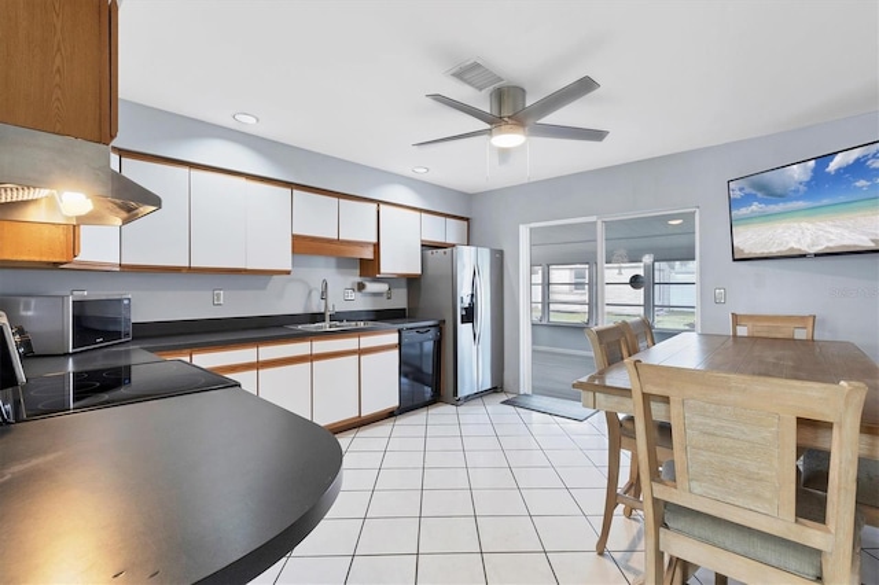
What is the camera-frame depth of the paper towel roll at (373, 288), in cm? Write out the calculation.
Edge pixels: (355, 287), (390, 288)
Actual size across the view ~ 35.2 cm
Size in the image = sqrt((390 - 355)**2 + (288 - 287)**2) = 35 px
Focal length ~ 420 px
Depth = focal length * actual size / size in the image = 420 * 35.2 / 35 = 422.4 cm
